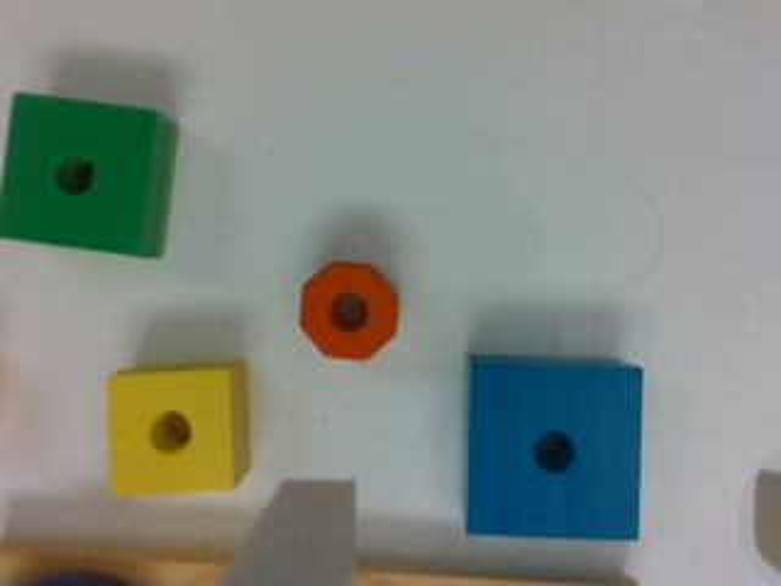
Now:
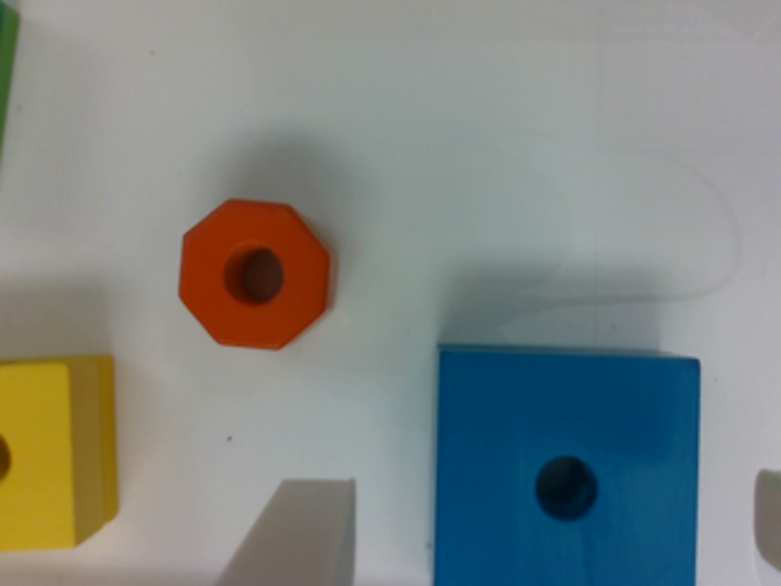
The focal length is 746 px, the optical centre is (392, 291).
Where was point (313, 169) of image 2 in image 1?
[382, 234]
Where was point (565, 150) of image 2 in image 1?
[556, 220]
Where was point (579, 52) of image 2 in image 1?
[566, 153]
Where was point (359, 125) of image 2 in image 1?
[414, 203]
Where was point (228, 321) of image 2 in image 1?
[332, 341]
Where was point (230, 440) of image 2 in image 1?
[326, 420]
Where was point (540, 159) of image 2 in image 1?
[539, 227]
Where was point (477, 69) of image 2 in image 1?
[495, 165]
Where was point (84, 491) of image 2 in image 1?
[236, 453]
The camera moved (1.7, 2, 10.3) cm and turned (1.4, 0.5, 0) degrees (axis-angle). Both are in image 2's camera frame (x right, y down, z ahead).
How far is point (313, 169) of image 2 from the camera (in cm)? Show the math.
Match in image 1: (382, 234)
Lens distortion: small
Corrected for the turn = (382, 234) rotated by (-1.4, -0.5, 0) degrees = (376, 252)
Disparity in y = 252 - 169 = 83 px
Pixels from centre = 252 - 291 = -39 px
Depth = (focal length * move down - pixels from centre * move ahead) / disparity = (746 * 2 - (-39) * 10.3) / 83 = (1492 - (-401.7)) / 83 = 1893.7 / 83 = 22.8 cm
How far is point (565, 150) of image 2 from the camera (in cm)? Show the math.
Match in image 1: (556, 220)
Lens distortion: small
Corrected for the turn = (556, 220) rotated by (-1.4, -0.5, 0) degrees = (549, 238)
Disparity in y = 238 - 150 = 88 px
Pixels from centre = 238 - 291 = -53 px
Depth = (focal length * move down - pixels from centre * move ahead) / disparity = (746 * 2 - (-53) * 10.3) / 88 = (1492 - (-545.9)) / 88 = 2037.9 / 88 = 23.2 cm
